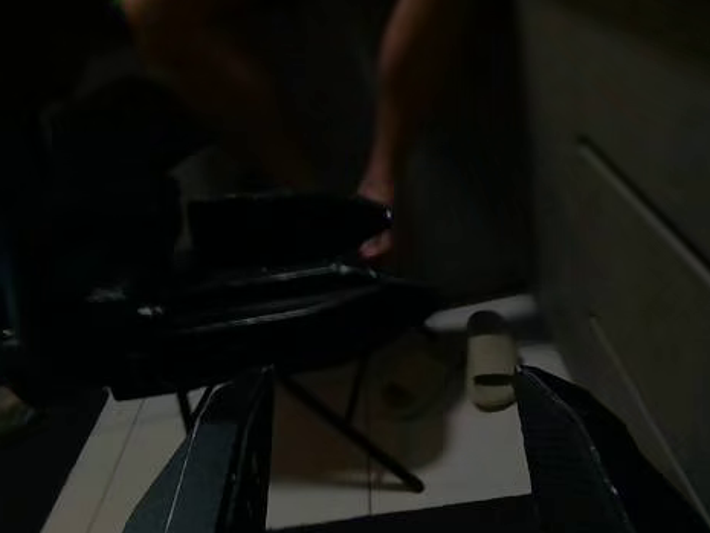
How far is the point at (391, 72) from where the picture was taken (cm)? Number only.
87.6
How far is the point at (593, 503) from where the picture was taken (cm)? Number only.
7.8
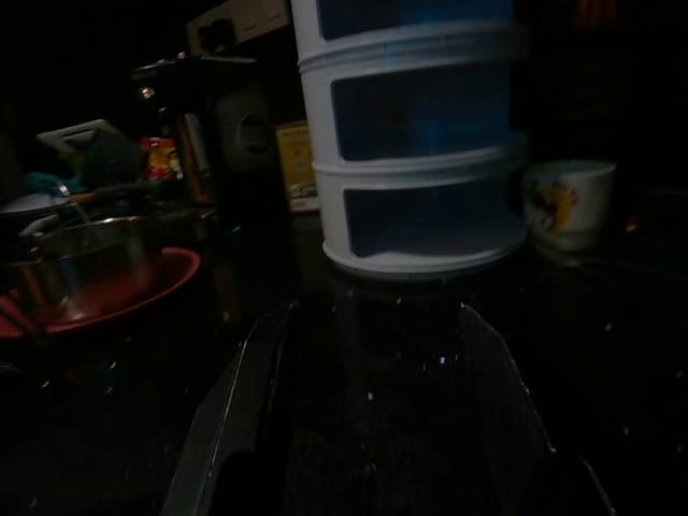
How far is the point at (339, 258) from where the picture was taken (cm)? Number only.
45.1
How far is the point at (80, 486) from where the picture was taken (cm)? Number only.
22.2
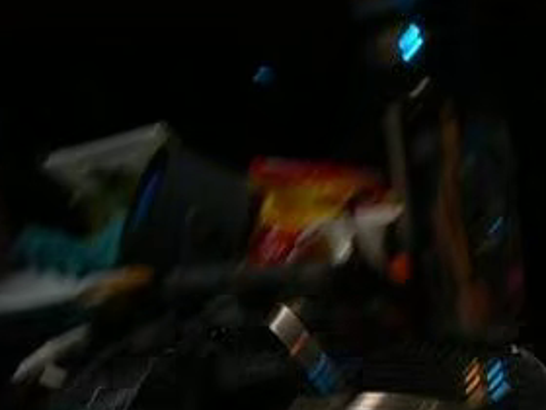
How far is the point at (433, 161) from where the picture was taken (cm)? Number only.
43.0
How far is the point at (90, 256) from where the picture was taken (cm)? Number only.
99.0
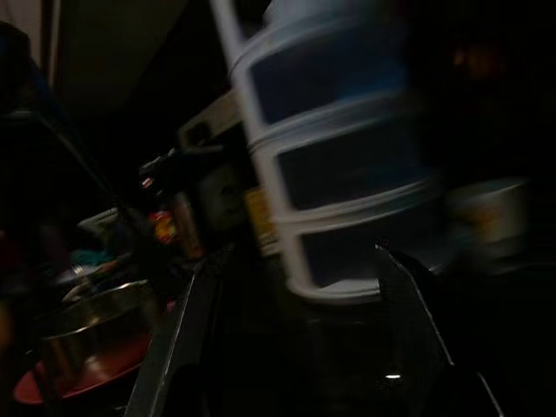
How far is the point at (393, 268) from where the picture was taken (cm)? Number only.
9.6
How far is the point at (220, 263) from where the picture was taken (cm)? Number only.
9.4
